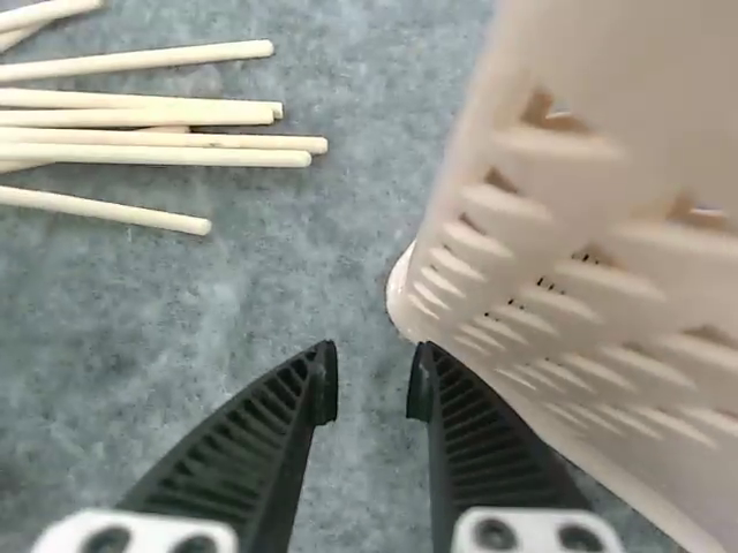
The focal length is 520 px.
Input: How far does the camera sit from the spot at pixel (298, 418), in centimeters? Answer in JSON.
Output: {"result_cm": 10.4}
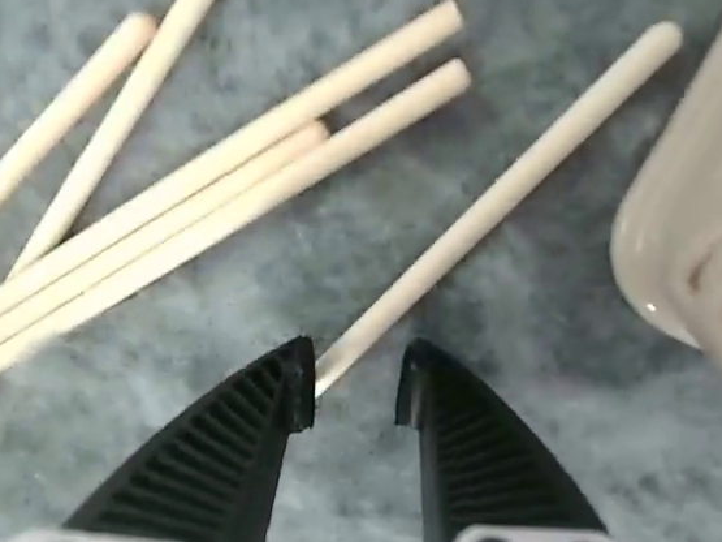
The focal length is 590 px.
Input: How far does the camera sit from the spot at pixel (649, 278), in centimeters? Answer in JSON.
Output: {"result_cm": 11.6}
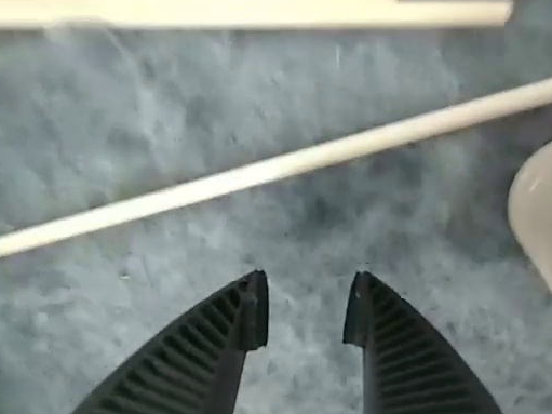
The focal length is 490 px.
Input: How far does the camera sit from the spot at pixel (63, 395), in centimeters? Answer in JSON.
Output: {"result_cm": 17.1}
